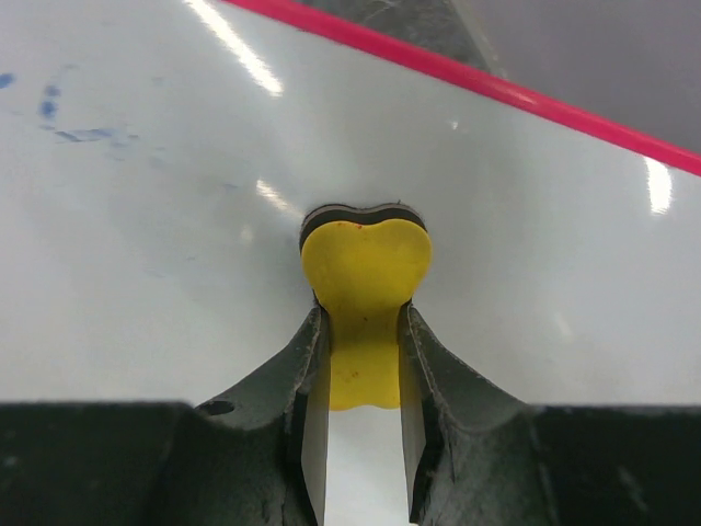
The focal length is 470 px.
### What's the z-distance of the surface at (x=551, y=53) from the camera? A rough figure will do.
37 cm

### Depth difference? the surface at (x=498, y=226) vs. the surface at (x=280, y=368). A rough figure will do.
6 cm

### checking depth order, the surface at (x=265, y=396) or the surface at (x=551, y=272) nearer the camera?
the surface at (x=265, y=396)

### I want to know how far the surface at (x=551, y=272) is from the surface at (x=280, y=368). A rough figure will do.
11 cm

### The surface at (x=535, y=265) is how far from the camera? A rough figure will do.
16 cm

### Give me the direct distance from the surface at (x=265, y=396) to the surface at (x=8, y=179). A rough figure will do.
12 cm

